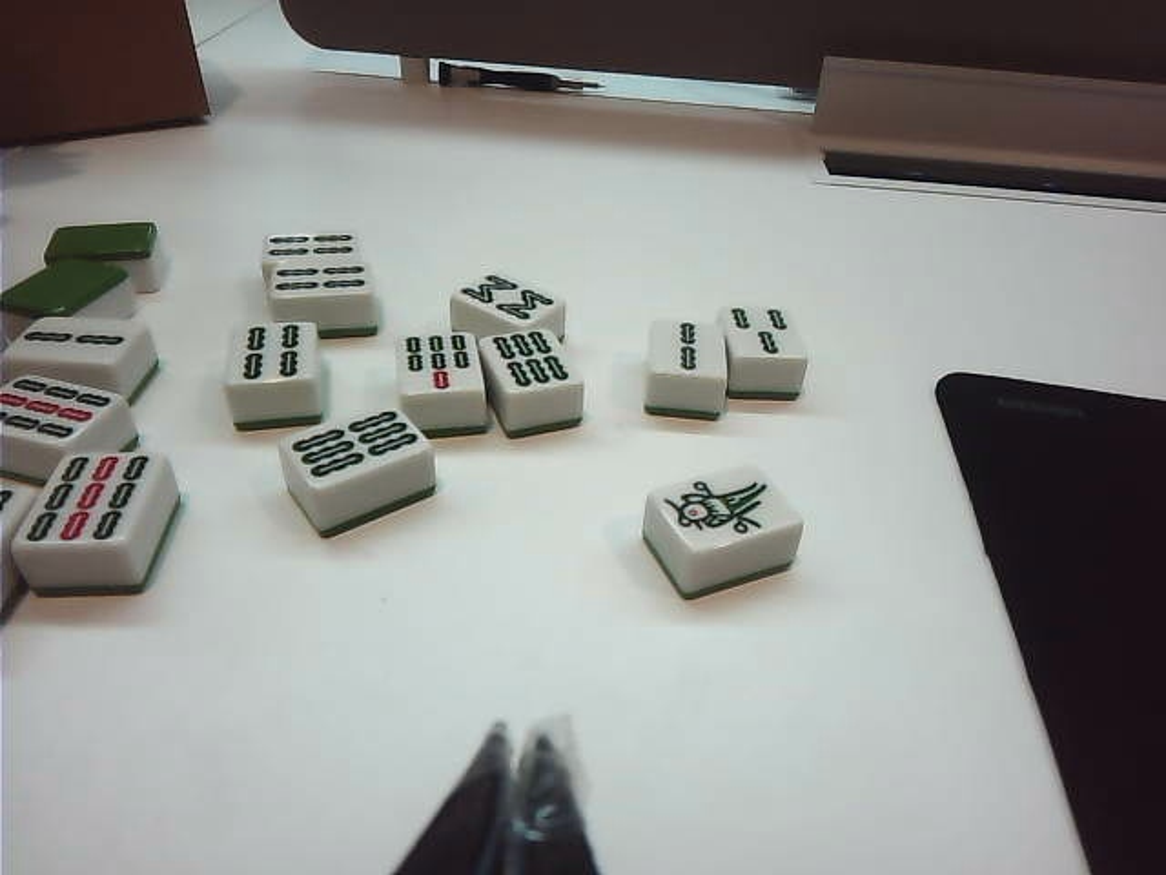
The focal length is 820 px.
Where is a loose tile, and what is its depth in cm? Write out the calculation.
Pixel: (357, 471)
Edges: (289, 493), (428, 443)
Size in the image = sqrt((428 - 289)^2 + (493 - 443)^2) = 148 px
Actual size: about 4.9 cm
Depth = focal length * actual size / size in the image = 820 * 4.9 / 148 = 27.1 cm
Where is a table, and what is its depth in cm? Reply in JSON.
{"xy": [600, 710], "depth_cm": 23.5}
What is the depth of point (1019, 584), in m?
0.282
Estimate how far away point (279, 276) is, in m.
0.373
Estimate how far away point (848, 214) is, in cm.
53.1
